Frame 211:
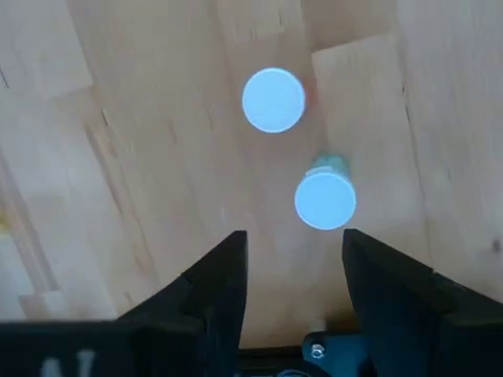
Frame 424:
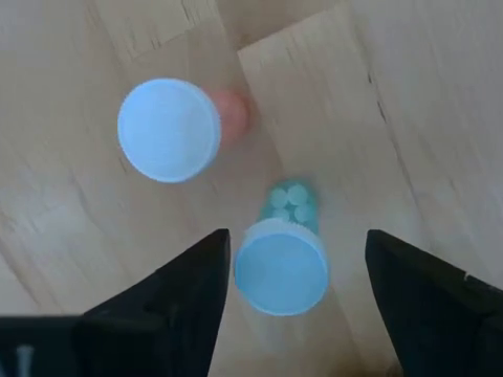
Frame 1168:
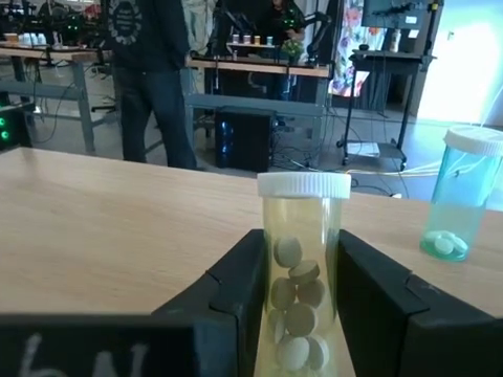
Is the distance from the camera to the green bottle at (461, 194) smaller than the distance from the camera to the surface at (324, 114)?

Yep

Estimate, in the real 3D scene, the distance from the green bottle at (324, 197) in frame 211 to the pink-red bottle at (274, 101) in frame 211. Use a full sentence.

The green bottle at (324, 197) in frame 211 and the pink-red bottle at (274, 101) in frame 211 sit about 0.045 m from each other.

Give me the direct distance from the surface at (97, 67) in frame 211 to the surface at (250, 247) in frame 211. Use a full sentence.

The surface at (97, 67) in frame 211 and the surface at (250, 247) in frame 211 sit about 0.154 m from each other.

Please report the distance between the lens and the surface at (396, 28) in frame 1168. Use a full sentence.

The surface at (396, 28) in frame 1168 is at a depth of 2.904 m.

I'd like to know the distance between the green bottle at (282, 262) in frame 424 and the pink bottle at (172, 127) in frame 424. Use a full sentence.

The 3D distance between the green bottle at (282, 262) in frame 424 and the pink bottle at (172, 127) in frame 424 comes to 0.044 m.

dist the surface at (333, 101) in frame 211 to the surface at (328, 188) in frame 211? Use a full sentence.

Measured point to point, the surface at (333, 101) in frame 211 and the surface at (328, 188) in frame 211 are 0.071 m apart.

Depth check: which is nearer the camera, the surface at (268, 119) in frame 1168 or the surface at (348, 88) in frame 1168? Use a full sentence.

The surface at (268, 119) in frame 1168 and the surface at (348, 88) in frame 1168 differ in depth, and the closer of them is the surface at (268, 119) in frame 1168.

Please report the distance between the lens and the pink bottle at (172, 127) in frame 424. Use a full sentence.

Looking through the camera, the pink bottle at (172, 127) in frame 424 is about 0.085 m away.

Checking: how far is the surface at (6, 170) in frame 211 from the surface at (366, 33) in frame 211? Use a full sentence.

The straight-line distance between the surface at (6, 170) in frame 211 and the surface at (366, 33) in frame 211 is 0.273 m.

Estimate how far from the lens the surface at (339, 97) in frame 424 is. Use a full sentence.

The z-distance from the camera to the surface at (339, 97) in frame 424 is 0.134 m.

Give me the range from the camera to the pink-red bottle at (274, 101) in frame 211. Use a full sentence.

The estimated depth of the pink-red bottle at (274, 101) in frame 211 from the camera is 0.139 m.

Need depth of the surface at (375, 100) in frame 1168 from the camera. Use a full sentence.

The surface at (375, 100) in frame 1168 has a depth from the camera of 4.115 m.

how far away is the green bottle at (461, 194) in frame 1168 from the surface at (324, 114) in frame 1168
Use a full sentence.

The green bottle at (461, 194) in frame 1168 lies at a distance from the surface at (324, 114) in frame 1168 of about 3.136 m.

